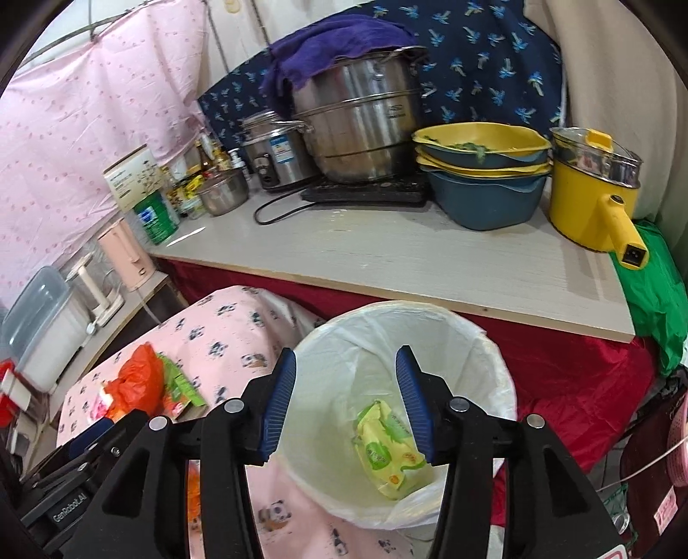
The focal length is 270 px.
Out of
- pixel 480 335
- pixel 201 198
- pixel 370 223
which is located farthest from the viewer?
pixel 201 198

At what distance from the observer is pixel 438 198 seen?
421mm

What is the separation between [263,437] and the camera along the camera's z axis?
2.56 inches

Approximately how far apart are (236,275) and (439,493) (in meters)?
0.55

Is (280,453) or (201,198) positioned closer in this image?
(280,453)

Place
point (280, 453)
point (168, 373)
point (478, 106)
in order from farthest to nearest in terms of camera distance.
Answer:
point (478, 106) → point (168, 373) → point (280, 453)

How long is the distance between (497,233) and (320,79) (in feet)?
1.32

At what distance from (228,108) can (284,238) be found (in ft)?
2.94

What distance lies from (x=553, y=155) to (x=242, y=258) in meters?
0.59

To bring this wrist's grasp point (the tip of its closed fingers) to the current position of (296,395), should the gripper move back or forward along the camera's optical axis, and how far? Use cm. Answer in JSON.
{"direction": "forward", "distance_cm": 16.3}

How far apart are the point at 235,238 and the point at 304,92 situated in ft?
1.21

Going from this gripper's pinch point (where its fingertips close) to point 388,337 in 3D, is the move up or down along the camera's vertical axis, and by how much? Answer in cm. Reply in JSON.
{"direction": "down", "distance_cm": 2.9}

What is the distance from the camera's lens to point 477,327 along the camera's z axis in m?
0.26

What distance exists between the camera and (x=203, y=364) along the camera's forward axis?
1.146 ft

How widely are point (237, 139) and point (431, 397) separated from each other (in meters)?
1.33

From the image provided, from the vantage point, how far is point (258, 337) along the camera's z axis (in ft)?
1.24

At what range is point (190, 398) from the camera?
288mm

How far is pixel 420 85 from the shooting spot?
0.40 meters

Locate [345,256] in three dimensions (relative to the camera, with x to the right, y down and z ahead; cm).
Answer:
(-0.1, -5.0, 41.1)

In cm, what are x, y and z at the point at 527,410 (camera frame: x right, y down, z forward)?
(46.4, 31.0, 51.2)

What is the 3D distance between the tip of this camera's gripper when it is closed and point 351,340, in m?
0.22

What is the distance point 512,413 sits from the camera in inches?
7.18

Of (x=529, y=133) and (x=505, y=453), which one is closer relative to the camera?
(x=505, y=453)

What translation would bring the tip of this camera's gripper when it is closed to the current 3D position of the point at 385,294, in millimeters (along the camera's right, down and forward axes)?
(49, -30, 209)

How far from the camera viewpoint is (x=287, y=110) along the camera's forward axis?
1.587ft

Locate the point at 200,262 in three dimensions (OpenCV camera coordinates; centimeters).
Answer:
(-35.1, -6.3, 57.5)
